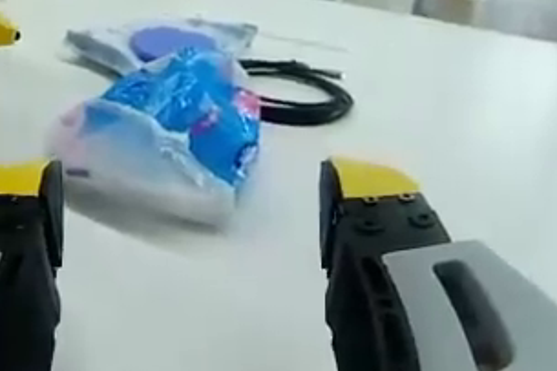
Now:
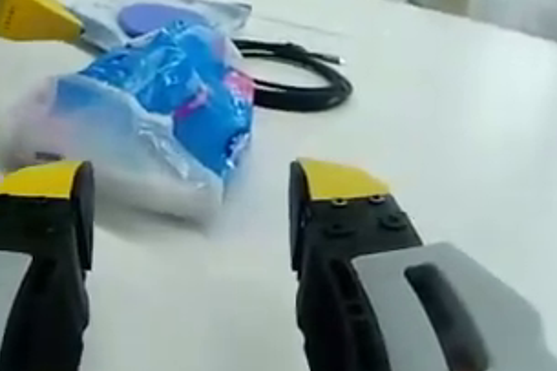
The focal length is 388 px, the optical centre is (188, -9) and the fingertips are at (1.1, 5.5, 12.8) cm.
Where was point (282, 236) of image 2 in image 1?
[310, 236]
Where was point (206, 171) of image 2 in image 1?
[219, 181]
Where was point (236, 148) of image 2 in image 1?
[245, 160]
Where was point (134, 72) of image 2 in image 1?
[152, 95]
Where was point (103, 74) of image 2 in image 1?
[126, 98]
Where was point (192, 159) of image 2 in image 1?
[206, 171]
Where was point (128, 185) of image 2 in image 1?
[152, 195]
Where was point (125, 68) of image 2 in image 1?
[144, 92]
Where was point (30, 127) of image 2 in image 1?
[61, 146]
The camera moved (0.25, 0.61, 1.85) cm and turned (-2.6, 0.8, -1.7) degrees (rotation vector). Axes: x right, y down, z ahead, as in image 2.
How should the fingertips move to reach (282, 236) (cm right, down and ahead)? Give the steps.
Same point in image 1: (310, 236)
Lens distortion: too large to triangulate
Depth ~ 13.9 cm
Right of the camera ~ 4.0 cm
Down from the camera ~ 10.5 cm
Offset = (right, down, depth) - fingertips = (4.0, 10.5, 13.9) - (1.1, 5.5, 12.8) = (2.9, 5.0, 1.1) cm
If I closed now, would that point be between the fingertips? no
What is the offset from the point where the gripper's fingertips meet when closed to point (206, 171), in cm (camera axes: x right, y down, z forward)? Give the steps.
Same point in image 1: (219, 181)
Lens distortion: too large to triangulate
Depth ~ 14.1 cm
Right of the camera ~ 0.7 cm
Down from the camera ~ 7.1 cm
Offset = (right, down, depth) - fingertips = (0.7, 7.1, 14.1) - (1.1, 5.5, 12.8) = (-0.4, 1.6, 1.3) cm
If I closed now, would that point be between the fingertips? maybe
